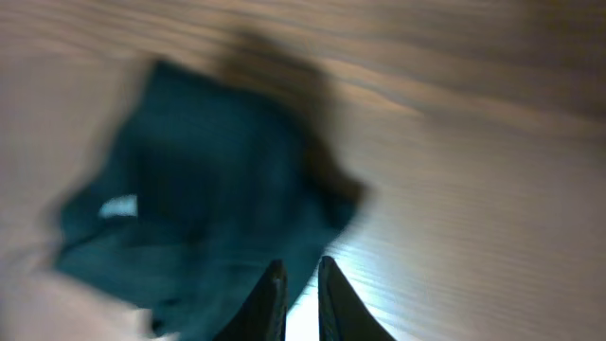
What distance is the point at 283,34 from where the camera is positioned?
0.822ft

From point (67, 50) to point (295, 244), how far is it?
11.64 inches

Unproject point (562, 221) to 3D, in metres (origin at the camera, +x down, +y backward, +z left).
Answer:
(0.036, -0.209, -0.180)

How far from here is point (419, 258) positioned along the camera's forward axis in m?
0.232

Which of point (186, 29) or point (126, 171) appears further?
point (186, 29)

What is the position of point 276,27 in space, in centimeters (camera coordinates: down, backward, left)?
(-11.6, -25.2, 2.0)

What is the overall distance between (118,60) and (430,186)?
11.79 inches

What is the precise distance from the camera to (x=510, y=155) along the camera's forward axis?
0.215m

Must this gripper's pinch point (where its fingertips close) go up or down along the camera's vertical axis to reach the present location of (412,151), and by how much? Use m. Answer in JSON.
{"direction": "up", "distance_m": 0.048}

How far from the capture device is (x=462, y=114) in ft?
0.726

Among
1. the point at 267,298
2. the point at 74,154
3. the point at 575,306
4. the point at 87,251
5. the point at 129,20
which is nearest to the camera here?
the point at 267,298

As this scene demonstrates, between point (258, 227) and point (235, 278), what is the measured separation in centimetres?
4.7

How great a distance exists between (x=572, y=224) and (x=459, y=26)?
0.517 feet

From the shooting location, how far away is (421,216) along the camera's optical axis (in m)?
0.230

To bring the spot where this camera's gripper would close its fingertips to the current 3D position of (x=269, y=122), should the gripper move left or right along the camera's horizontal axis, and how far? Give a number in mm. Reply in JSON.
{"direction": "left", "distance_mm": 24}

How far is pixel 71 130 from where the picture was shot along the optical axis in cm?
30.5

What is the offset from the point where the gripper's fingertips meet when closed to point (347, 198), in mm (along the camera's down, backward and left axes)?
(-12, -148, -37)

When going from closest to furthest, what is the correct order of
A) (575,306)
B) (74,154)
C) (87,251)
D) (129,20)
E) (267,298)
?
(267,298) → (575,306) → (87,251) → (129,20) → (74,154)

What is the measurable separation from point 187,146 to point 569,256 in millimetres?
287

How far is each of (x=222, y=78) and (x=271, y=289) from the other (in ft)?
0.742

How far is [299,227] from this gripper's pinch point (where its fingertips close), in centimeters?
14.8

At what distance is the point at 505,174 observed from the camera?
216mm

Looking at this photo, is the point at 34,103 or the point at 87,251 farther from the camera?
the point at 34,103

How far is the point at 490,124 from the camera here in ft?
0.712

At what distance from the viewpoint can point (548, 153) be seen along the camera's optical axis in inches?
8.24

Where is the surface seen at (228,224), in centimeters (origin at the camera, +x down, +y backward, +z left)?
(4.4, -24.5, 5.7)

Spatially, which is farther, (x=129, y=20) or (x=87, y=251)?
(x=129, y=20)
